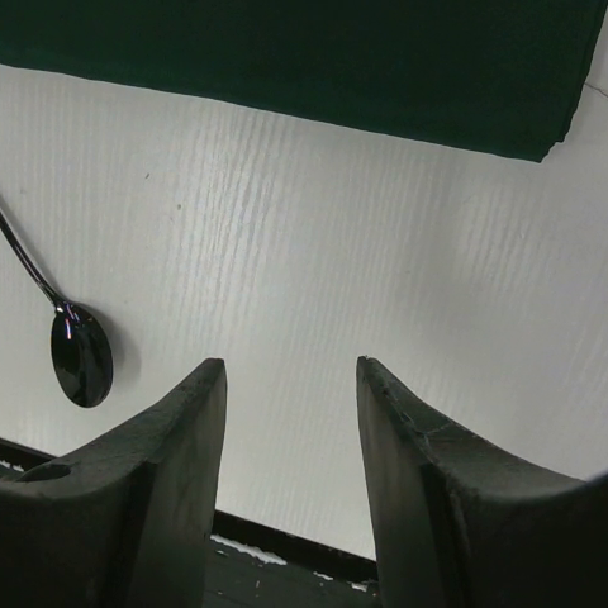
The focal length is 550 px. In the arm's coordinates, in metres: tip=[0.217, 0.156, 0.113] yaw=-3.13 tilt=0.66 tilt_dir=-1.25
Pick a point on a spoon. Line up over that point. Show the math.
Spoon: at (82, 364)
Where the gripper would land: (346, 282)
Offset right in the image ≈ -0.132 m
Offset up in the image ≈ -0.045 m
Image right, in the arm's axes = (cos(yaw), sin(yaw)) = (cos(-3.13), sin(-3.13)) = (-1.000, -0.012)
Image up, in the arm's axes = (-sin(yaw), cos(yaw)) = (0.012, -1.000)
Move = offset right × image right + offset up × image up = -0.132 × (-1.000, -0.012) + (-0.045) × (0.012, -1.000) = (0.131, 0.047) m
Target = tip + move = (0.217, 0.156) + (0.131, 0.047) = (0.348, 0.203) m
Distance to move = √(0.131² + 0.047²) = 0.139 m
Lined up before moving (within 0.02 m)? 0.139 ≥ 0.02, so no
